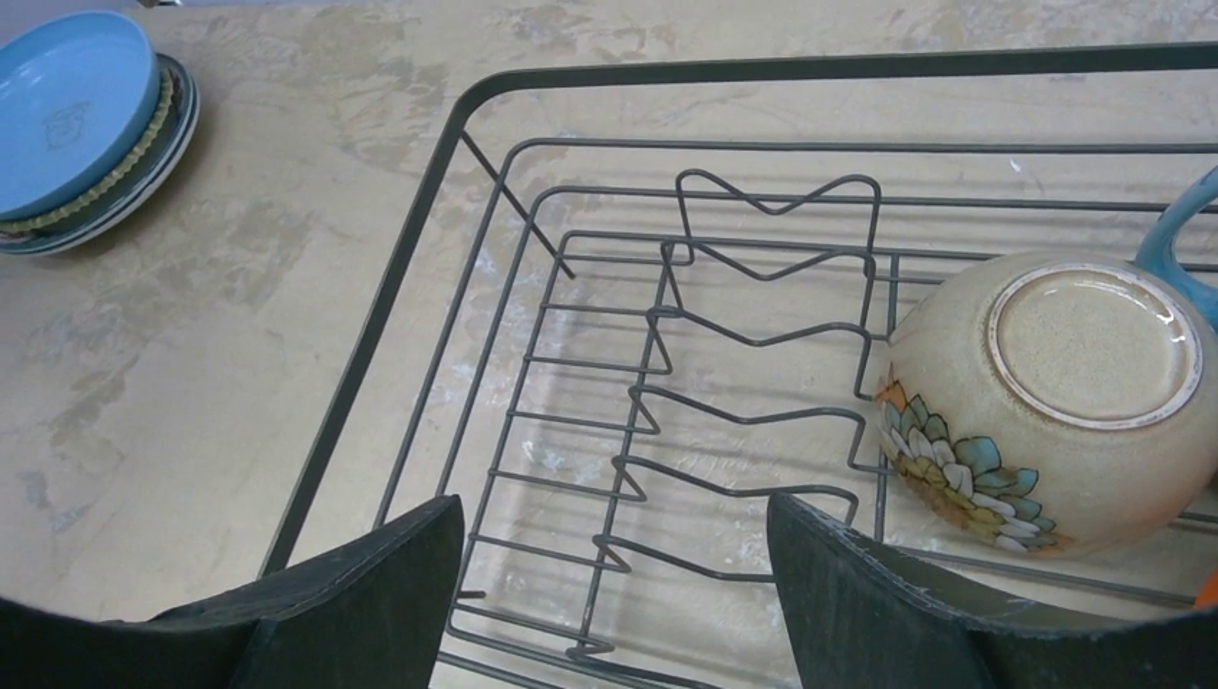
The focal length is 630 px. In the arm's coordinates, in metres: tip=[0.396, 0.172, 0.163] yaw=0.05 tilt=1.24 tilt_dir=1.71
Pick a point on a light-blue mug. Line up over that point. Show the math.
Light-blue mug: at (1156, 243)
Spot straight below the gripper: (698, 588)
Error right in the image ≈ 0.180 m
Error up in the image ≈ 0.097 m
Image right, in the arm's axes = (cos(yaw), sin(yaw)) = (cos(0.05), sin(0.05)) = (0.999, 0.050)
Image up, in the arm's axes = (-sin(yaw), cos(yaw)) = (-0.050, 0.999)
Move = error right × image right + error up × image up = 0.180 × (0.999, 0.050) + 0.097 × (-0.050, 0.999) = (0.175, 0.106) m
Target = tip + move = (0.396, 0.172) + (0.175, 0.106) = (0.571, 0.278) m
Distance to move = √(0.175² + 0.106²) = 0.205 m
Already lined up (within 0.02 m)? 0.205 ≥ 0.02, so no
